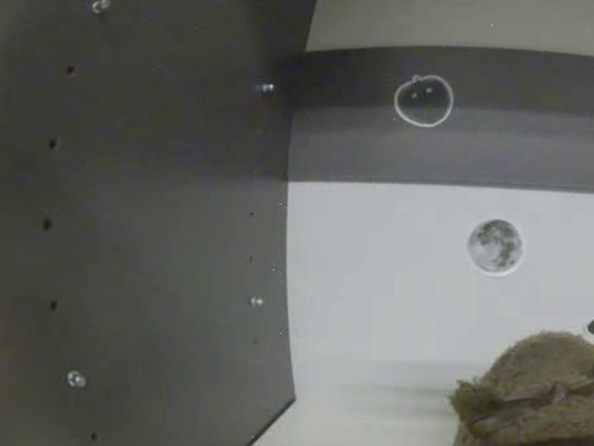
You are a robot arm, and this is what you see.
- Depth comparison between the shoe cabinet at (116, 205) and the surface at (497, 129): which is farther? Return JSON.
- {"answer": "surface at (497, 129)"}
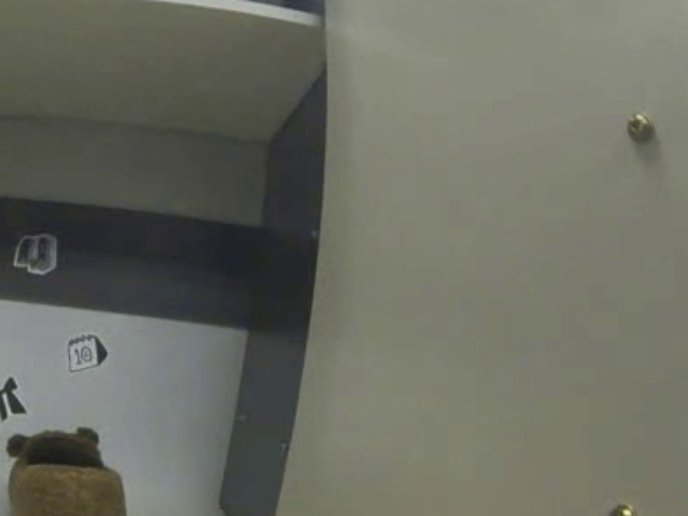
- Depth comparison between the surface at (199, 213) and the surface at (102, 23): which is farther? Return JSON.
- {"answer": "surface at (199, 213)"}
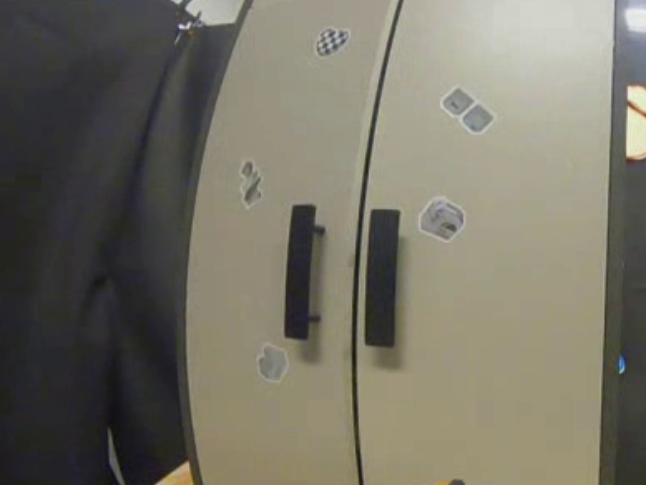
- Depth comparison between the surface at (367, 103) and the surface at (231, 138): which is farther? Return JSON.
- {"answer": "surface at (231, 138)"}
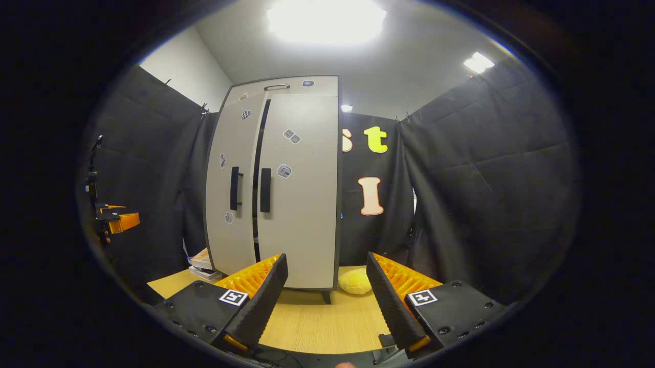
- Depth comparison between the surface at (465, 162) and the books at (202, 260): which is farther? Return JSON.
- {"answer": "surface at (465, 162)"}
